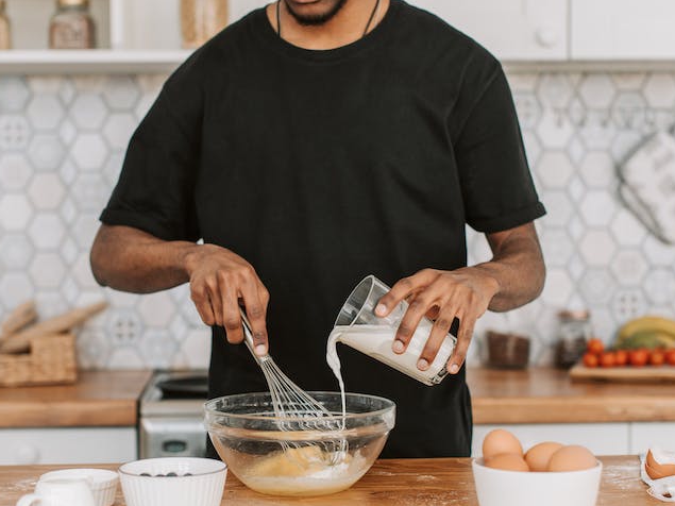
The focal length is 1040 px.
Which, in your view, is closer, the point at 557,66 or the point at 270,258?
the point at 270,258

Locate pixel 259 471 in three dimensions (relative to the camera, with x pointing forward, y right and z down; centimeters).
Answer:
(132, -10, 28)

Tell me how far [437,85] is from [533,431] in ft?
3.43

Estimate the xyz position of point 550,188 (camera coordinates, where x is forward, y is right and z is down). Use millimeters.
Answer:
(3107, 628, -190)

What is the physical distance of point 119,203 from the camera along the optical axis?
1.83 metres

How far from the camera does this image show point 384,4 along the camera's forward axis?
1.85 meters

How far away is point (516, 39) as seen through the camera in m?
2.71

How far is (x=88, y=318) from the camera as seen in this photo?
2910 mm

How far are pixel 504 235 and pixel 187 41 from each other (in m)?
1.22

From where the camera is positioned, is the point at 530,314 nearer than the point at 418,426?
No

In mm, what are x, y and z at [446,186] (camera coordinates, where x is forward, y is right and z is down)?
(1813, 190, -115)

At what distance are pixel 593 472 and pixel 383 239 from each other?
722mm

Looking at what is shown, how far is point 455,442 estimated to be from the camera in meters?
1.80

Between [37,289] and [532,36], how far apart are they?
5.10 ft

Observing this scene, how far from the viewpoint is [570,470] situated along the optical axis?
114 cm

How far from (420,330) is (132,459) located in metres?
1.26

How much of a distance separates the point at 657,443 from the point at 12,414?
1548 millimetres

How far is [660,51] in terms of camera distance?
9.02 ft

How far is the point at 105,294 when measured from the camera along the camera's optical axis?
3.02m

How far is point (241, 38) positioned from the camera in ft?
6.06

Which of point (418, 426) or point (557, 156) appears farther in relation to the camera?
point (557, 156)
